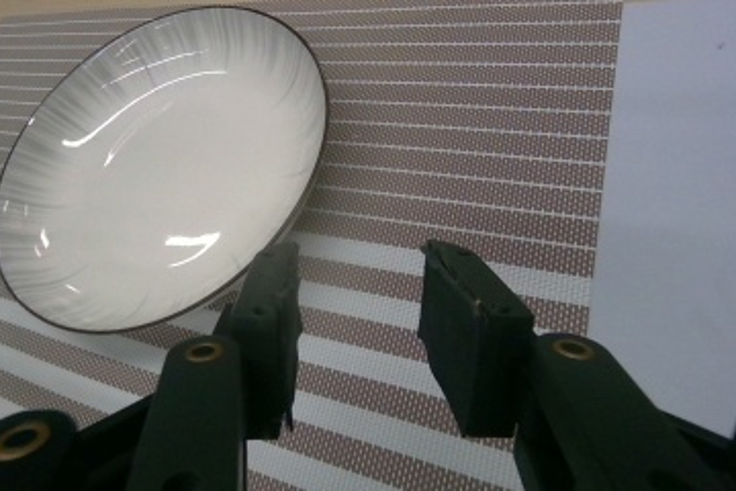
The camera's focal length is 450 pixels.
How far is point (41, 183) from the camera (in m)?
0.246
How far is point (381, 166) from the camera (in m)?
0.210
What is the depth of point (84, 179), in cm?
25.5
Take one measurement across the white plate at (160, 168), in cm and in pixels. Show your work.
Real size ≈ 17.7 cm
Edges: (21, 302), (297, 40)
Apparent size = sqrt((297 - 21)^2 + (302 - 40)^2) = 381 px
